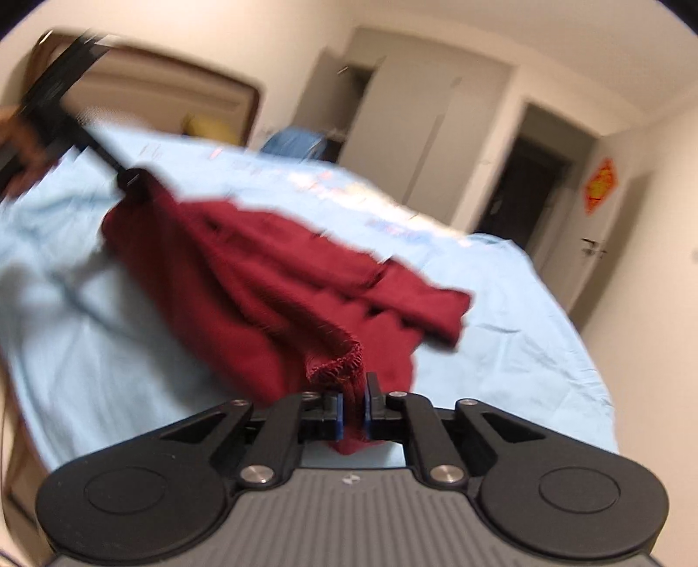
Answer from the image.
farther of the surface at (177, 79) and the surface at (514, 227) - the surface at (514, 227)
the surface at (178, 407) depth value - 0.6 ft
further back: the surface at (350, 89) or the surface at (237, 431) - the surface at (350, 89)
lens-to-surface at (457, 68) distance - 7.9 ft
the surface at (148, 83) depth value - 4.2 ft
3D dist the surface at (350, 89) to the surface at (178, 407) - 13.1 ft
